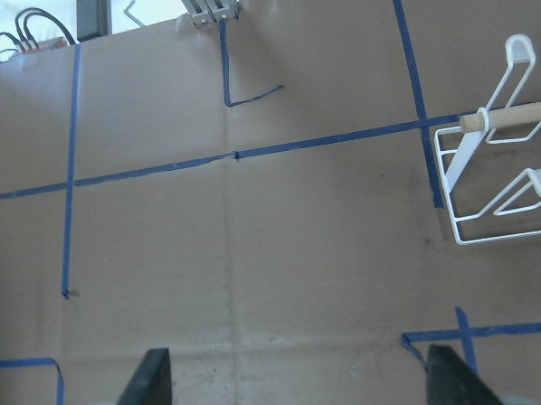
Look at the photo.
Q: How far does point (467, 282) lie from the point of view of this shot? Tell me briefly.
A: Somewhere near 45cm.
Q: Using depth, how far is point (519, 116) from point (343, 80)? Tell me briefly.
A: roughly 27cm
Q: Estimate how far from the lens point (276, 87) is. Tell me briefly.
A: Around 56cm.
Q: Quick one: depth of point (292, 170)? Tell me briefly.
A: Estimated at 53cm.
